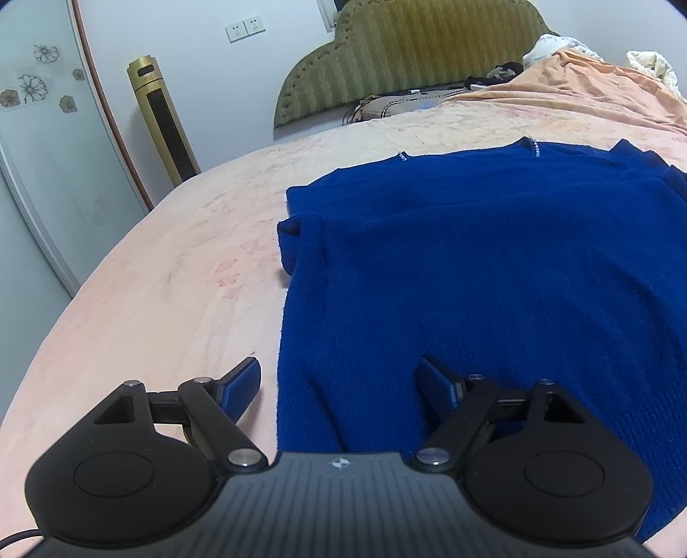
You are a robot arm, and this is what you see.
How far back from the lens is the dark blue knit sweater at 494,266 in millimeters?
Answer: 177 mm
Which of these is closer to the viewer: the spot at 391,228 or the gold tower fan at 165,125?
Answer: The spot at 391,228
